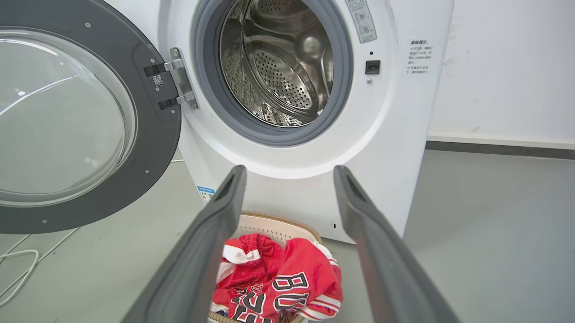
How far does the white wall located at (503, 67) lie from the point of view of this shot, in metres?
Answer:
0.738 m
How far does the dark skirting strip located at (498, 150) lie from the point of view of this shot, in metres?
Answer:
0.881 m
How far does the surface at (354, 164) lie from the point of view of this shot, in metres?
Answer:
0.457 m
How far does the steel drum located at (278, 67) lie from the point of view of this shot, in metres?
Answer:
0.805 m
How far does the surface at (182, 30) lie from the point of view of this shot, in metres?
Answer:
0.457 m
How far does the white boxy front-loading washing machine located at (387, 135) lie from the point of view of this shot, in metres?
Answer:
0.398 m
